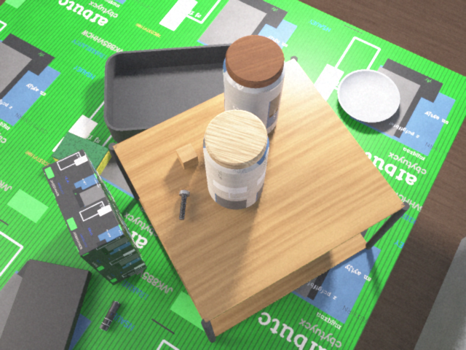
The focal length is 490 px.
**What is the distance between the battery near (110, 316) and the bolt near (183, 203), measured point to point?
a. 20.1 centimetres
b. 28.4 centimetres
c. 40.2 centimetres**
b

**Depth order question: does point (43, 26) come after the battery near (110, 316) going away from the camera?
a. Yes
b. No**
a

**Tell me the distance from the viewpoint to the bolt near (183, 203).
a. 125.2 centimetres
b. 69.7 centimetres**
b

